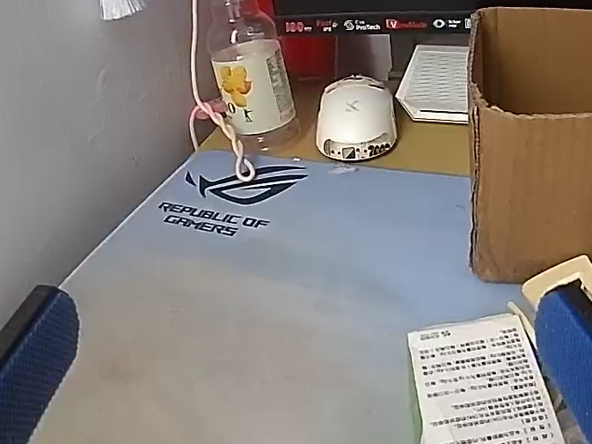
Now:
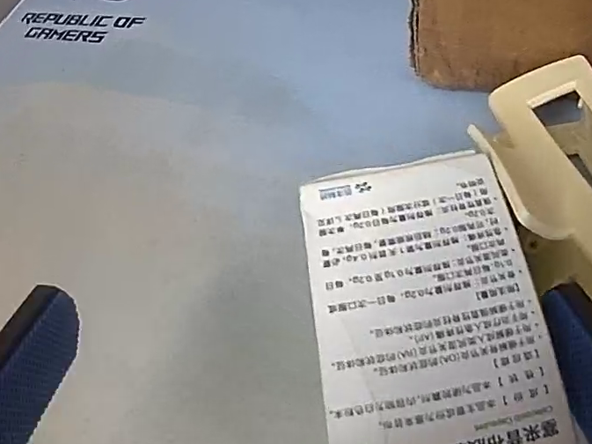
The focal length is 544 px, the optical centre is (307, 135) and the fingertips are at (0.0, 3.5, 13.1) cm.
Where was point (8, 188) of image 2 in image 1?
[166, 334]
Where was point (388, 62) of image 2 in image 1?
[454, 263]
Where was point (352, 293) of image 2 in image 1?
[441, 388]
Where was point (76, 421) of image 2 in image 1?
out of view
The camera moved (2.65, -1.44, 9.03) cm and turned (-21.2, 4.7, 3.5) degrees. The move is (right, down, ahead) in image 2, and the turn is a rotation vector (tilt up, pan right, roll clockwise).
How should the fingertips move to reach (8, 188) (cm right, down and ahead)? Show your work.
In image 1: (166, 334)
Lens distortion: too large to triangulate
Estimated depth ≈ 20.1 cm
Right of the camera ≈ -12.4 cm
Down from the camera ≈ 2.2 cm
Offset = (right, down, depth) - fingertips = (-12.4, 2.2, 20.1) - (0.0, 3.5, 13.1) = (-12.4, -1.3, 7.0) cm
Between the fingers? no
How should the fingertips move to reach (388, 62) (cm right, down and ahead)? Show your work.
In image 1: (454, 263)
Lens distortion: too large to triangulate
Estimated depth ≈ 21.6 cm
Right of the camera = (x - centre x) · depth / focal length = (388 - 307) · 21.6 / 544 = 3.2 cm
Down from the camera = (y - centre y) · depth / focal length = (62 - 135) · 21.6 / 544 = -2.9 cm
Offset = (right, down, depth) - fingertips = (3.2, -2.9, 21.6) - (0.0, 3.5, 13.1) = (3.2, -6.4, 8.5) cm
Between the fingers? no
